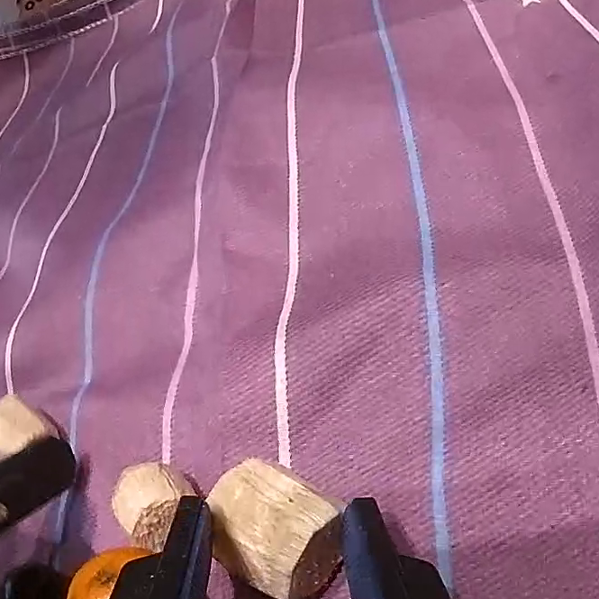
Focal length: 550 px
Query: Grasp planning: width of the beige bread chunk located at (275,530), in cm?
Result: 3.6
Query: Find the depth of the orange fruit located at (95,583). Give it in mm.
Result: 122
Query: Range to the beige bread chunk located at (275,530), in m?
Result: 0.121
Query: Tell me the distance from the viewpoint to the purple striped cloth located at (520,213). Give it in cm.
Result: 15.1
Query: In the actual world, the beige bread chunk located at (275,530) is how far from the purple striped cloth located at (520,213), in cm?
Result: 11.6
